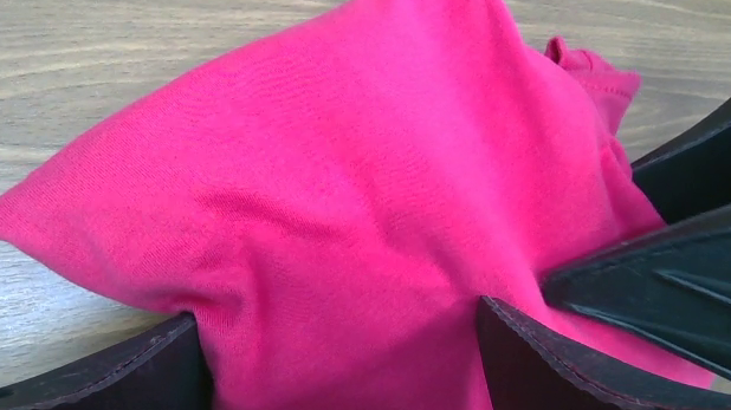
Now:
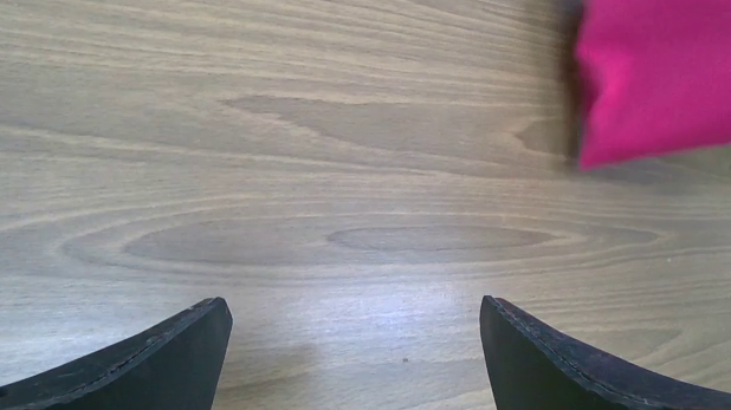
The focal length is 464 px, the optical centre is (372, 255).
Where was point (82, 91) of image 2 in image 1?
out of view
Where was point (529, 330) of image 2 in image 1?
on the gripper
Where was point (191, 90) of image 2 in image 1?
out of view
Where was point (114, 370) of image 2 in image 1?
on the gripper
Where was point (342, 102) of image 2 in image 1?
out of view
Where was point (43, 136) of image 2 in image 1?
out of view
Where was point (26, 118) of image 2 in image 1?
out of view
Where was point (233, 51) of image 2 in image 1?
out of view
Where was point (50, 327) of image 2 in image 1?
out of view
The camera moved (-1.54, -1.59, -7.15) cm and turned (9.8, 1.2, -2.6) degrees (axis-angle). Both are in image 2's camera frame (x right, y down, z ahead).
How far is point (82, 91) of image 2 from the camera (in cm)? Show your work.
Match in image 1: out of view, so can't triangulate
Estimated depth ≈ 20.9 cm
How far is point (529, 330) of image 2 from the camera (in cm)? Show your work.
Match in image 1: it moves with the camera, so can't triangulate
Estimated depth ≈ 11.0 cm
